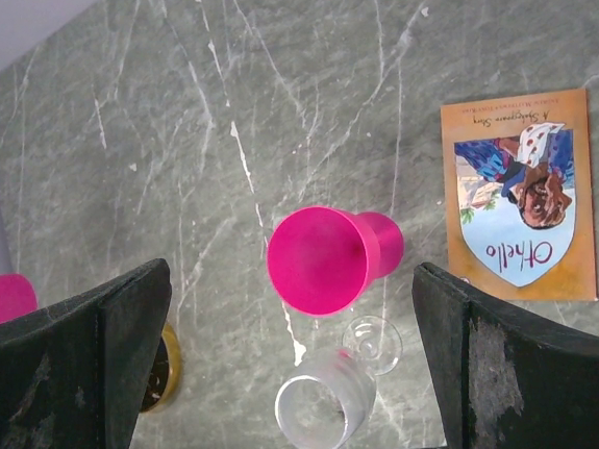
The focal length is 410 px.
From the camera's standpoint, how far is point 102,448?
99mm

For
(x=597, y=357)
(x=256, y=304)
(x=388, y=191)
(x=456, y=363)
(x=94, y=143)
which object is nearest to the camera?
(x=597, y=357)

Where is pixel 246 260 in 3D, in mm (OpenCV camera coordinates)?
(-68, 47, 527)

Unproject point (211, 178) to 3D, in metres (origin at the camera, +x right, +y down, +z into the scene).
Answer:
(-0.116, -0.061, 0.546)

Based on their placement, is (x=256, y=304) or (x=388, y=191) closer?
(x=388, y=191)

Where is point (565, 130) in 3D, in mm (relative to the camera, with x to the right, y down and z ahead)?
(249, -88, 376)

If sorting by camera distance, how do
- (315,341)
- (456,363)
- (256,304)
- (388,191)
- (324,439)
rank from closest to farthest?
(456,363)
(324,439)
(388,191)
(315,341)
(256,304)

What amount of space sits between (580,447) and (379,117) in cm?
41.9

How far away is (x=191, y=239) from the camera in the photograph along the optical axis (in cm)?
56.2

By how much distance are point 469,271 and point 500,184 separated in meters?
0.091

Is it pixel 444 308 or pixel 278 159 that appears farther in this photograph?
pixel 278 159

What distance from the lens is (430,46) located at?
42.9 cm

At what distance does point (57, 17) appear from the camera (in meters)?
0.641

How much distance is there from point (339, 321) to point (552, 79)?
0.333 meters

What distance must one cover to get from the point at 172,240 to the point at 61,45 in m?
0.384

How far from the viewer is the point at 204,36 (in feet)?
1.793

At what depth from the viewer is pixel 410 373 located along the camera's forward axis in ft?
1.460

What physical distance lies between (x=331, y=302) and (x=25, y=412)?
0.263 meters

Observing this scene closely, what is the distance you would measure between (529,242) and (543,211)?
3.1 cm

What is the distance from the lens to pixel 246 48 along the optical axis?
0.521 metres

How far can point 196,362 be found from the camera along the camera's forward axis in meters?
0.563

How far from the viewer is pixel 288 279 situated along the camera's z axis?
13.18 inches

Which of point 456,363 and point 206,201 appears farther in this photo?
point 206,201
